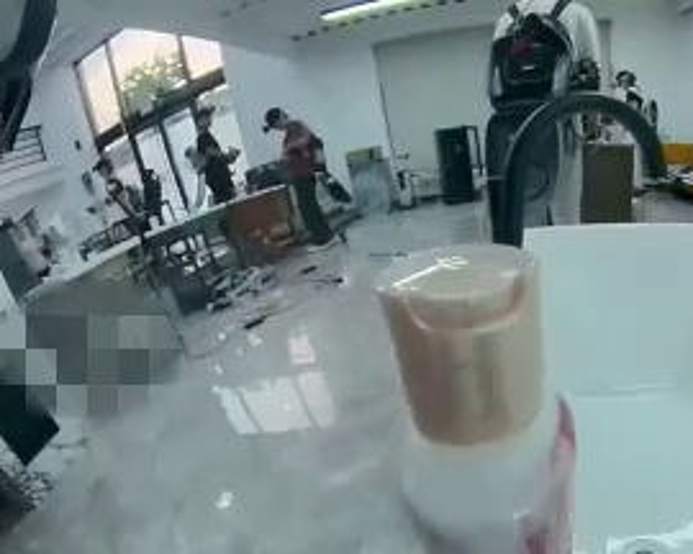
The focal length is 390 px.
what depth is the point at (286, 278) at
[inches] Roughly 155.4 inches
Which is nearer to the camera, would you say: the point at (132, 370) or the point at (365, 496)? The point at (365, 496)
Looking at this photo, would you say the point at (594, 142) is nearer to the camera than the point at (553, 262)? No
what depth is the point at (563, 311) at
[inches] Roughly 39.0 inches
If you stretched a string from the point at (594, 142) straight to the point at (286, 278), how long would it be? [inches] Roughly 113.0 inches
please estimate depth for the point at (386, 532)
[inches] Roughly 33.6 inches
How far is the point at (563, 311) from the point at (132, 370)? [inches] Roughly 102.2 inches
